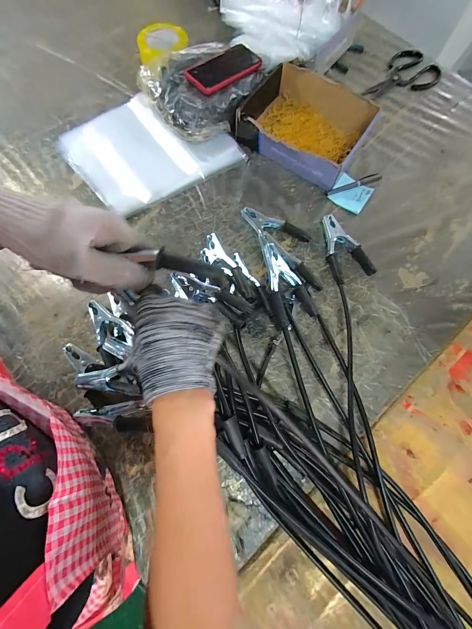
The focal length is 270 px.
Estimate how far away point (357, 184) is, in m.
0.58
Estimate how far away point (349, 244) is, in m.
0.52
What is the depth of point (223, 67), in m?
0.58
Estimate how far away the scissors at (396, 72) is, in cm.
65.4
